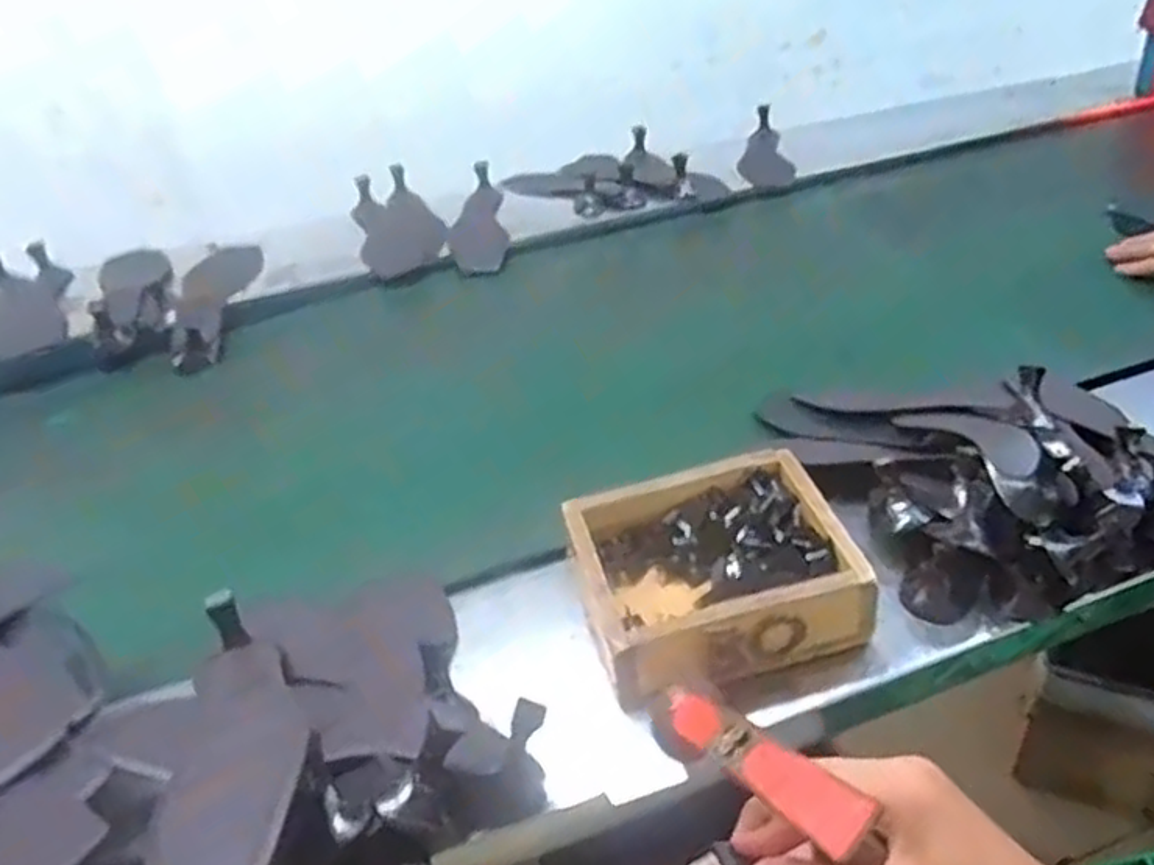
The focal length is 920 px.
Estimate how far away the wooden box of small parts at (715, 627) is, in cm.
64.7
